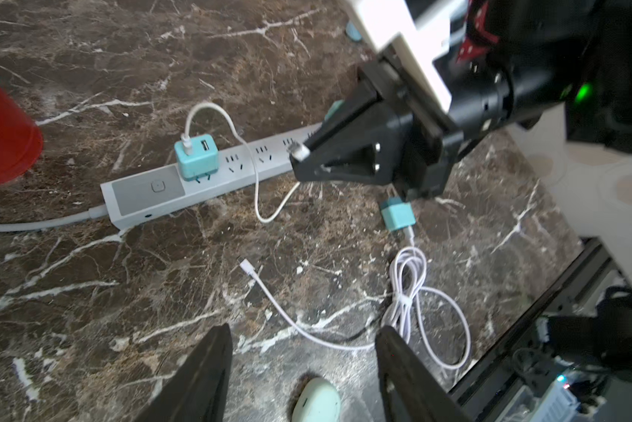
Q: What movement along the gripper's own three axes takes its tips to the mint case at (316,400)? A rough figure will do.
A: Right by 16 millimeters, down by 212 millimeters, forward by 84 millimeters
